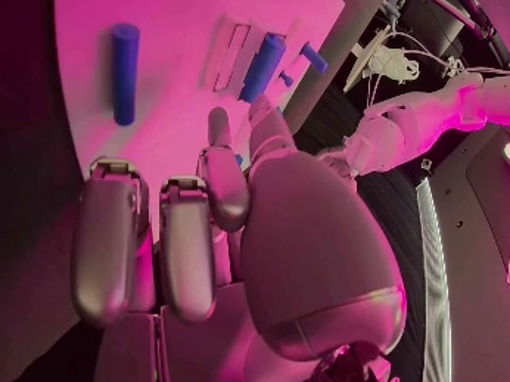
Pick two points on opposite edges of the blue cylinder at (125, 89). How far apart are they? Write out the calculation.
Actual size ≈ 4.8 cm
Opposite edges: (125, 24), (125, 126)
Apparent size = 126 − 24 = 102 px
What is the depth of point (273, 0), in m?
0.16
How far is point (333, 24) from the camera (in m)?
0.32
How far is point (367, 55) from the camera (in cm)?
143.4
